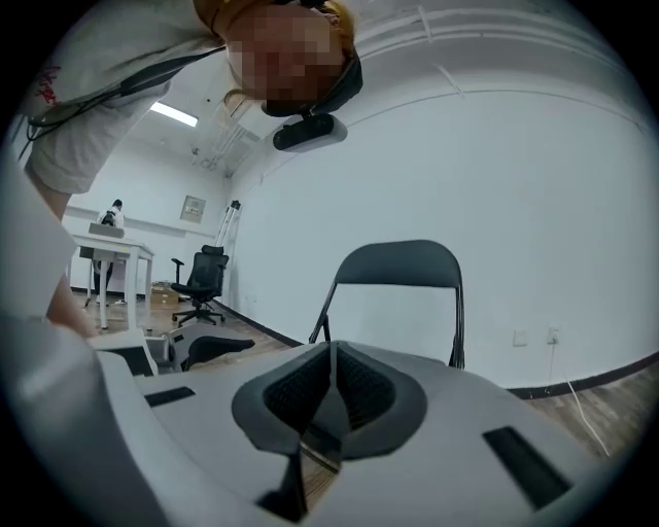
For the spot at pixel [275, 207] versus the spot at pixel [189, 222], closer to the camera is the spot at pixel [275, 207].
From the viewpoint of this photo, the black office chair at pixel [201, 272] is 168 cm away.
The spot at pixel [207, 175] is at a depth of 263 cm.
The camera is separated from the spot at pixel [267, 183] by 185 cm.
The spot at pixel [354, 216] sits 105 cm from the camera.
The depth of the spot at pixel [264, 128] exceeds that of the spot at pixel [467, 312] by 112 cm.
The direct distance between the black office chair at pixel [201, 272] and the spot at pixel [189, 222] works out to 165 cm.
